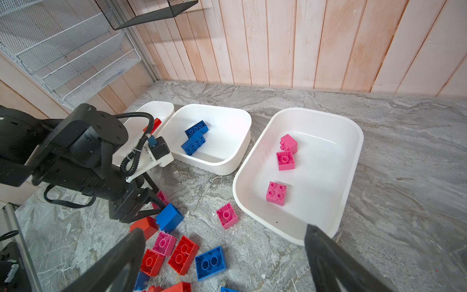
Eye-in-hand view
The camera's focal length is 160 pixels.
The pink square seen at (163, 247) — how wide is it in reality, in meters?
0.039 m
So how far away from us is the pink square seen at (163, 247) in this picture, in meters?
0.305 m
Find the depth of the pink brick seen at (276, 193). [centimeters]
30.8 cm
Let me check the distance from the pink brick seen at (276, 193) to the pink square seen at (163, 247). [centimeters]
23.3 cm
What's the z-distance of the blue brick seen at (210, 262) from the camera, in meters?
0.268 m
